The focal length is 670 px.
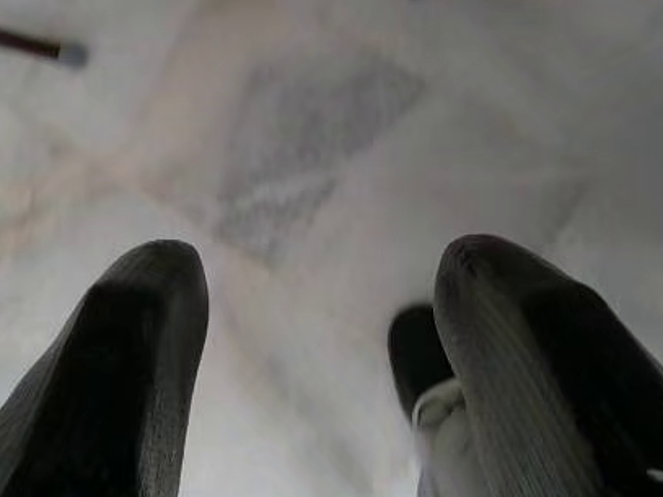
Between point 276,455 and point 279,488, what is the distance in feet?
0.105

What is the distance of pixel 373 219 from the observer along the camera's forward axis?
68.0 cm

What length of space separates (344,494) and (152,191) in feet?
1.221

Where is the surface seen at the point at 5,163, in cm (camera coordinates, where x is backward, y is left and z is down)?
(-74.2, 38.4, -9.9)

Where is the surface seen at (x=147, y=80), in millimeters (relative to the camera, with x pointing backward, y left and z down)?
(-730, 210, -191)

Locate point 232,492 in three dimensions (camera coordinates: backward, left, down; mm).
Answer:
(-680, 103, 250)

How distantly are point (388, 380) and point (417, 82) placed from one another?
0.305 meters

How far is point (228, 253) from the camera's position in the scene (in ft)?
2.281

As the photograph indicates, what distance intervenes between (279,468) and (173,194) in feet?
1.004

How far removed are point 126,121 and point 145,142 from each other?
0.121 ft

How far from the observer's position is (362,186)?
0.684 m

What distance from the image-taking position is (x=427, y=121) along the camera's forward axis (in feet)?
2.234

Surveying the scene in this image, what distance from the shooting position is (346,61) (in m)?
0.697

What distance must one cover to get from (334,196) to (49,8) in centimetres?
42.6

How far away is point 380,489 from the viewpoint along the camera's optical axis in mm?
664

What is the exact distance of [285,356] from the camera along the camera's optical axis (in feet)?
2.239

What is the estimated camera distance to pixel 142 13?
0.749 meters

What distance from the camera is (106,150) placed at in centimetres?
72.4
